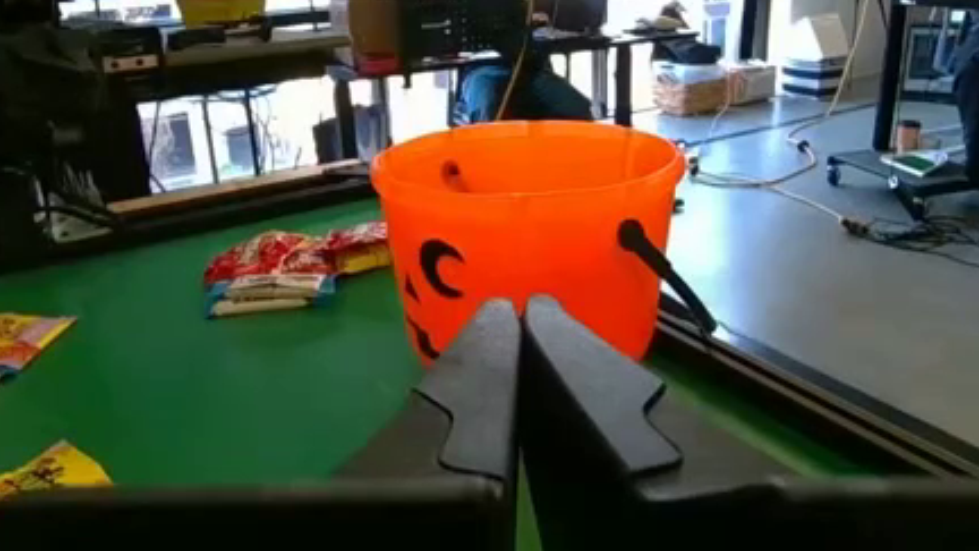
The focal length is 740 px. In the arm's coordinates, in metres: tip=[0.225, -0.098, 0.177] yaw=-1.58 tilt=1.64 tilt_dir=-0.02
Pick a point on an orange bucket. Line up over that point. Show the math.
Orange bucket: pixel (533, 230)
Where the gripper would land: below the picture
Gap right in the picture ≈ 0.027 m
Gap up in the picture ≈ 0.236 m
Picture right, in the arm's axes = (cos(yaw), sin(yaw)) = (cos(-1.58), sin(-1.58)) = (-0.009, -1.000)
Picture up, in the arm's axes = (-sin(yaw), cos(yaw)) = (1.000, -0.009)
Move = gap right × picture right + gap up × picture up = 0.027 × (-0.009, -1.000) + 0.236 × (1.000, -0.009) = (0.236, -0.029) m
Target = tip + move = (0.225, -0.098) + (0.236, -0.029) = (0.461, -0.127) m
Length of the move = √(0.236² + (-0.029)²) = 0.238 m
Lined up before the move (within 0.02 m)? 0.238 ≥ 0.02, so no
